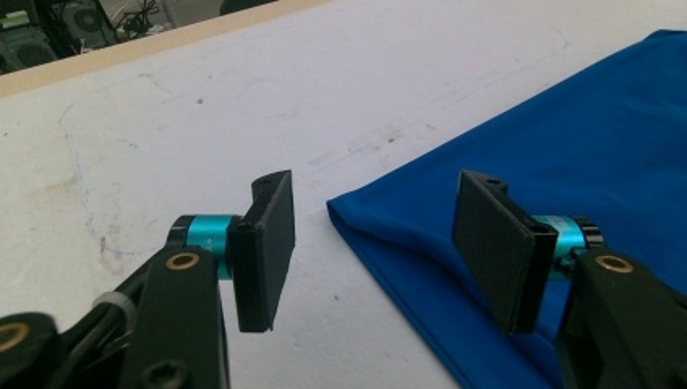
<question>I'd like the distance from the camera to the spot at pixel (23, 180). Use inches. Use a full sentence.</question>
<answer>The range from the camera to the spot at pixel (23, 180) is 8.7 in.</answer>
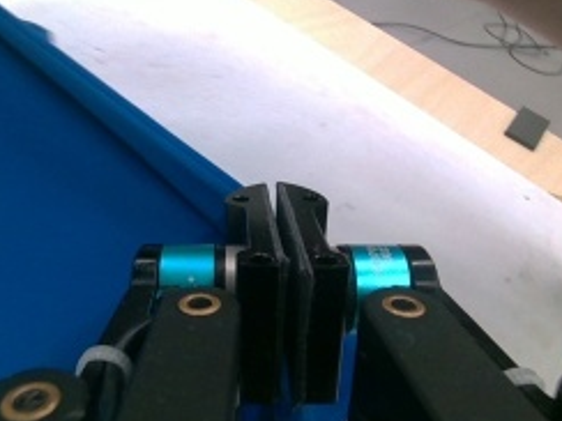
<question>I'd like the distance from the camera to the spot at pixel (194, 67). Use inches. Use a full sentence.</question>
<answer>The range from the camera to the spot at pixel (194, 67) is 10.2 in.</answer>
